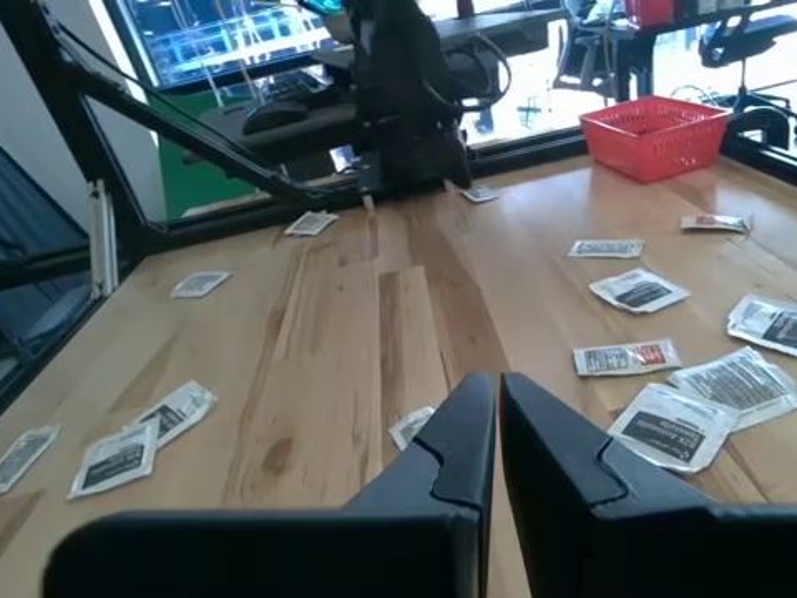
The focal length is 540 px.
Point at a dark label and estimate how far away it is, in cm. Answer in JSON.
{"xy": [656, 431], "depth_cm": 28.3}
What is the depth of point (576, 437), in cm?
7.5
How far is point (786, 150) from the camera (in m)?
0.55
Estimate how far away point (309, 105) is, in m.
0.98
